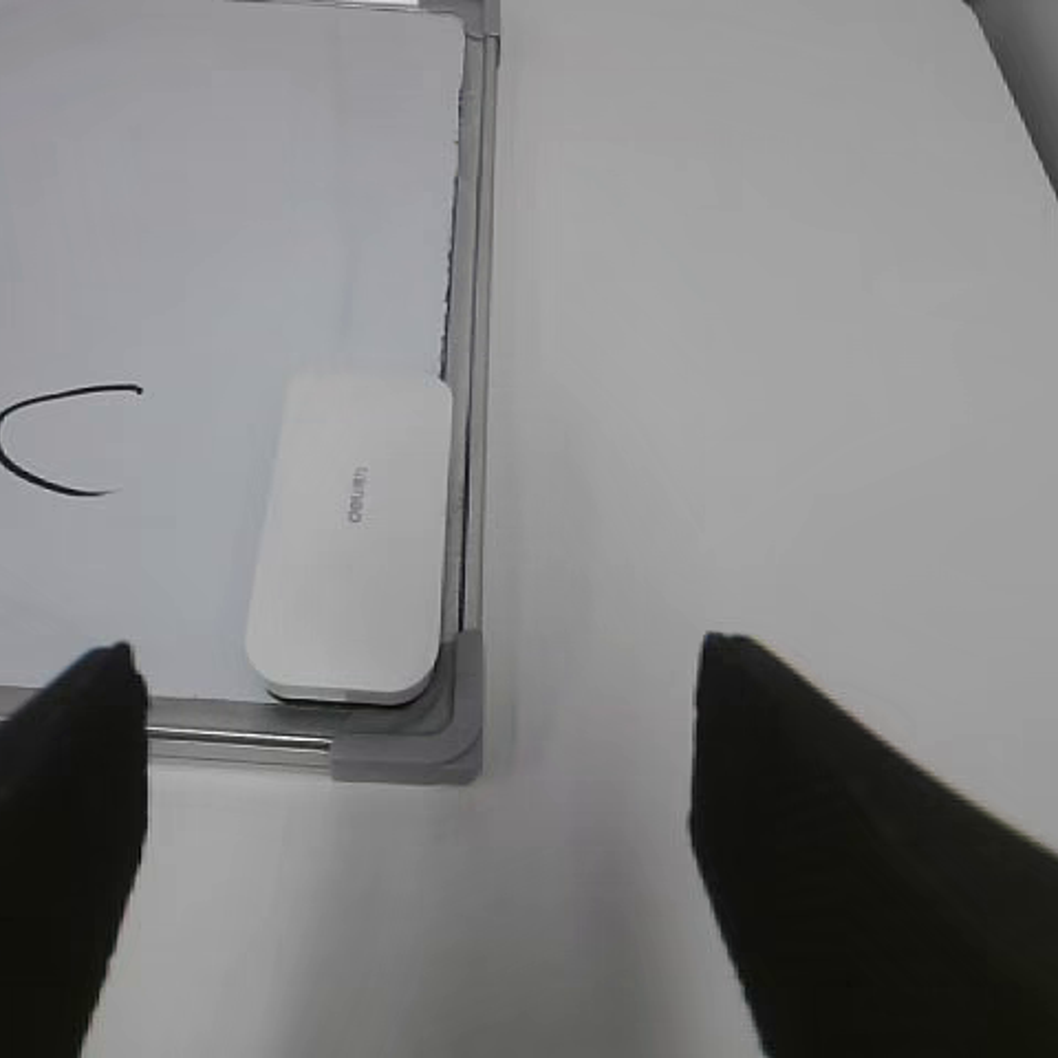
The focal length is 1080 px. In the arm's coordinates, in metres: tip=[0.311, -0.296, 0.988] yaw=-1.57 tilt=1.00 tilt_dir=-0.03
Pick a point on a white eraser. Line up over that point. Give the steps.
White eraser: at (347, 594)
Going straight down, the gripper lands at: (366, 1007)
Offset right in the picture ≈ -0.008 m
Offset up in the picture ≈ 0.122 m
Picture right, in the arm's axes = (cos(yaw), sin(yaw)) = (cos(-1.57), sin(-1.57)) = (0.001, -1.000)
Picture up, in the arm's axes = (-sin(yaw), cos(yaw)) = (1.000, 0.001)
Move = offset right × picture right + offset up × picture up = -0.008 × (0.001, -1.000) + 0.122 × (1.000, 0.001) = (0.122, 0.008) m
Target = tip + move = (0.311, -0.296) + (0.122, 0.008) = (0.433, -0.288) m
Distance to move = √(0.122² + 0.008²) = 0.122 m
Already lined up (within 0.02 m)? 0.122 ≥ 0.02, so no
